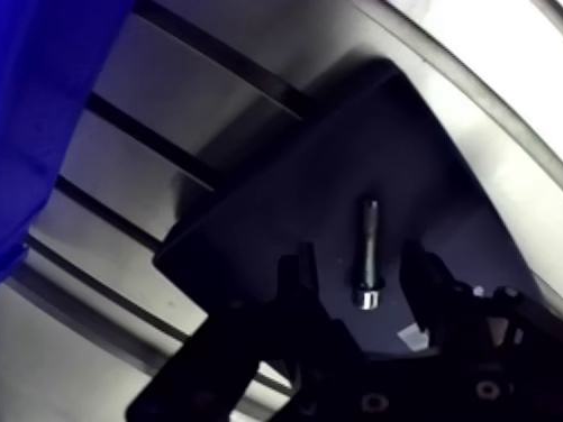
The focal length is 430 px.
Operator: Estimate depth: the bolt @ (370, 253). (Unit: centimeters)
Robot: 18.0 cm
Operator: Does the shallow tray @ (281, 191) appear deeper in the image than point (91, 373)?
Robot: no
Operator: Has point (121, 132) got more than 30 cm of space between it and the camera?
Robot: no
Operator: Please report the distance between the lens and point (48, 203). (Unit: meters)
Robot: 0.207 m
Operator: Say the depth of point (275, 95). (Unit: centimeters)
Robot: 17.3 cm
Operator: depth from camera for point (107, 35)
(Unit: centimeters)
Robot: 15.1 cm
